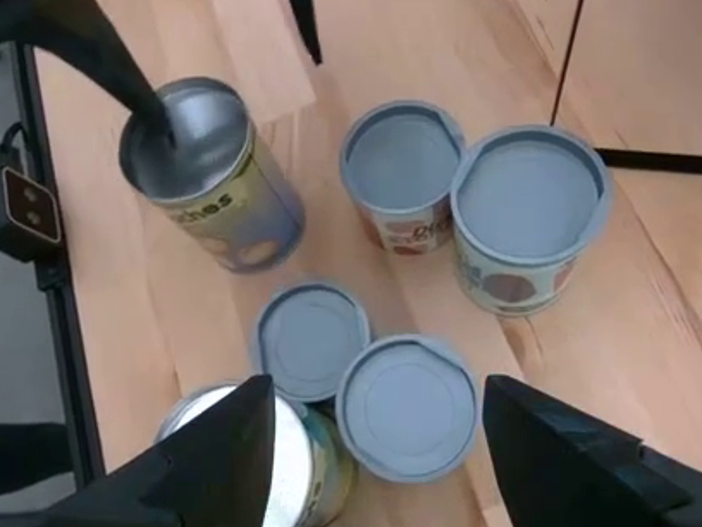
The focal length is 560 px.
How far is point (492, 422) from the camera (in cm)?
10.2
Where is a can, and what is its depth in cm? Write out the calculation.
Location: (210, 178)
Opposite edges: (174, 221), (259, 136)
Apparent span = √((259 − 174)² + (221 − 136)²) = 120 px
True span ≈ 5.7 cm
Distance from the camera = focal length × true span ÷ apparent span = 560 × 5.7 ÷ 120 = 26.6 cm
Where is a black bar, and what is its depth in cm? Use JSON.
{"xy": [54, 269], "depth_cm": 37.0}
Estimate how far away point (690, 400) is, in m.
0.272
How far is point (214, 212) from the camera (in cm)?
26.5
